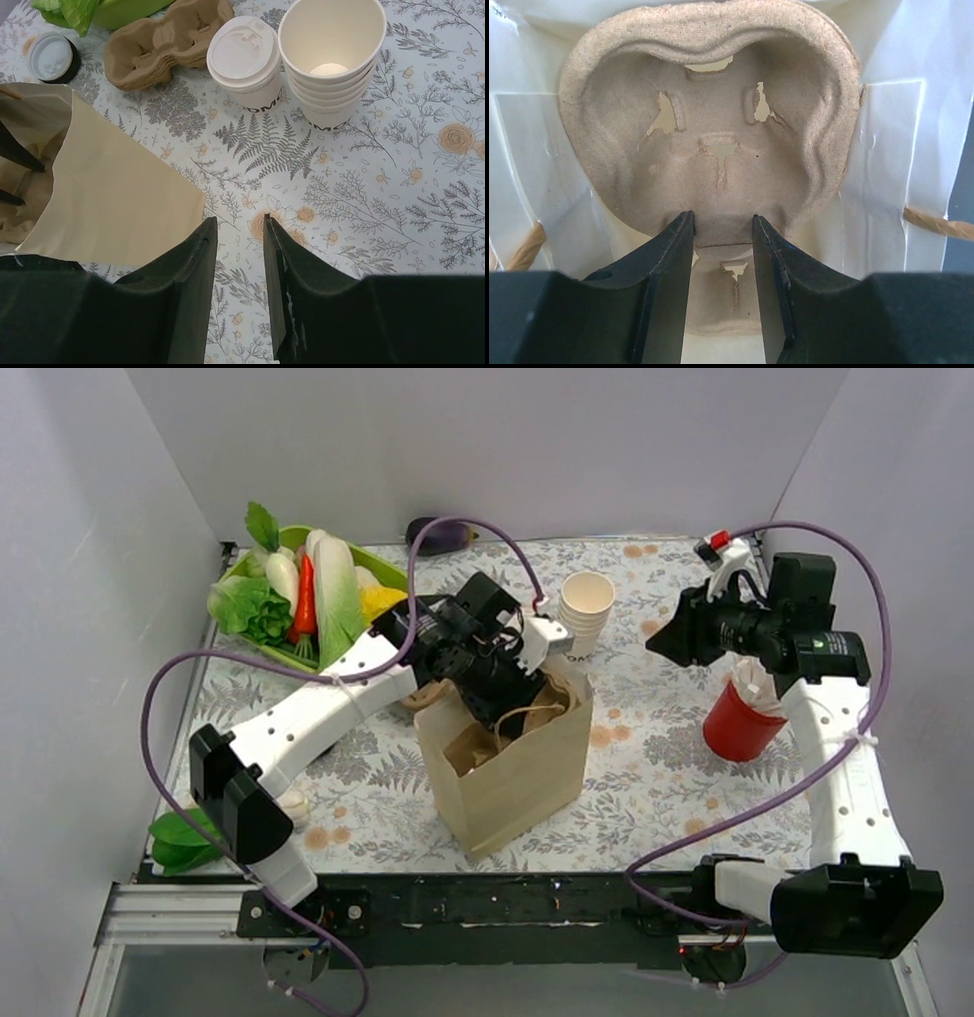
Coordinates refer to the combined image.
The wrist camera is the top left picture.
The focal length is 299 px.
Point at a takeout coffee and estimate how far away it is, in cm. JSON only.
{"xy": [244, 64], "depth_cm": 33.5}
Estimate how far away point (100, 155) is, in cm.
22.8
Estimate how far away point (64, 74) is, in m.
0.539
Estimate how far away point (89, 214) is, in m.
0.228
